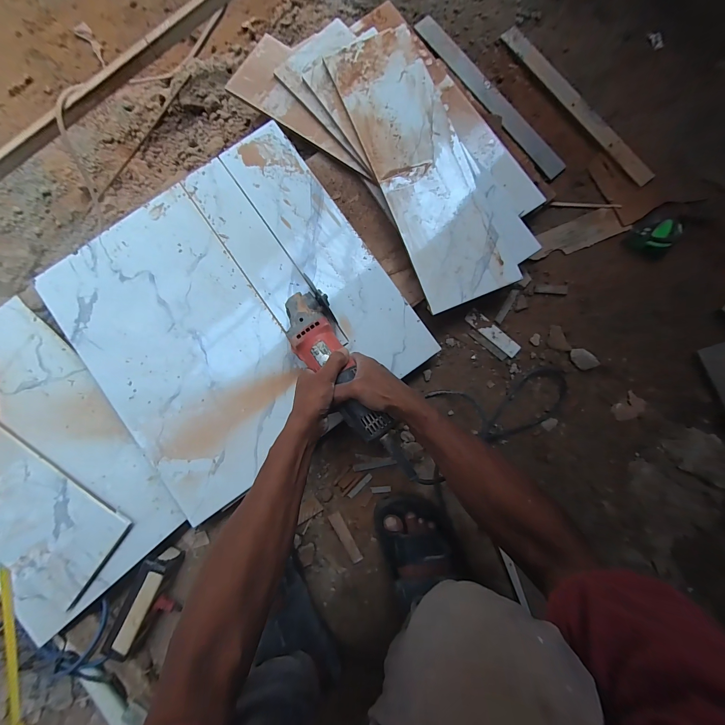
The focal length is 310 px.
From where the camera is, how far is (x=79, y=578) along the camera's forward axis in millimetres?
480

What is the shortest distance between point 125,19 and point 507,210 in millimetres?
1087

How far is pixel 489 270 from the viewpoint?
0.51 m

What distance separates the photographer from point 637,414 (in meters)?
0.54

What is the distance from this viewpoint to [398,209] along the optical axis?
522 millimetres

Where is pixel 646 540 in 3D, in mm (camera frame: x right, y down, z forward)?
(471, 295, 514)

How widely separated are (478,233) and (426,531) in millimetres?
489

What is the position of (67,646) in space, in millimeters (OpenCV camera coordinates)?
(-481, 464, 506)

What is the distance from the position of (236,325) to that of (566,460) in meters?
0.60

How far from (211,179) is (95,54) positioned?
0.65 m

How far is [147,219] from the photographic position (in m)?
0.54

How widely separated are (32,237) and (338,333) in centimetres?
79.9

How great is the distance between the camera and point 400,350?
1.706 feet

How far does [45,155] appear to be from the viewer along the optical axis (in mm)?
740

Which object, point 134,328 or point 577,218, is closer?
point 134,328

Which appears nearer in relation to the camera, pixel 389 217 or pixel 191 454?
pixel 191 454

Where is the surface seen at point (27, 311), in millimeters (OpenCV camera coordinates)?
(-592, -90, 549)

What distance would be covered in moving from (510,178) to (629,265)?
0.27 meters

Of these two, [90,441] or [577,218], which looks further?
[577,218]

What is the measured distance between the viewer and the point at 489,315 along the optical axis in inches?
22.13

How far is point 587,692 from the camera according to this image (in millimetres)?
168
